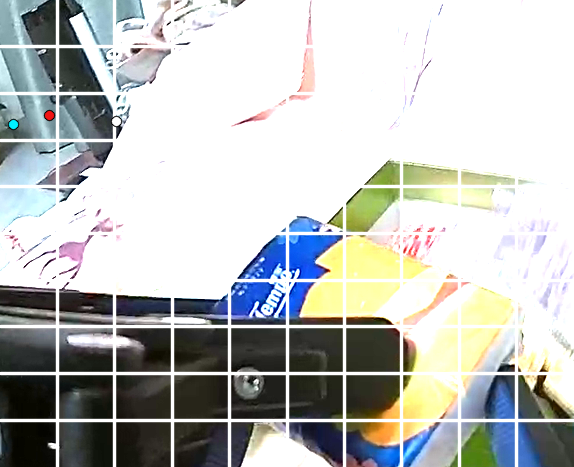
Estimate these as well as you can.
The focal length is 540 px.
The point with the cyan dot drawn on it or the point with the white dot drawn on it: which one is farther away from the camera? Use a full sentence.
Between the point with the cyan dot drawn on it and the point with the white dot drawn on it, the more distant from the lens is the point with the cyan dot drawn on it.

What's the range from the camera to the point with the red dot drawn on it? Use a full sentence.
Looking through the camera, the point with the red dot drawn on it is about 79.5 inches away.

